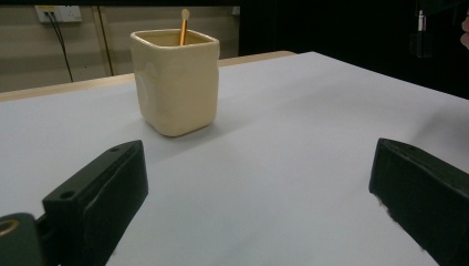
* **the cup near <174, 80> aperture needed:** 9.7 centimeters
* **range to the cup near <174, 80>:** 25.0 centimeters
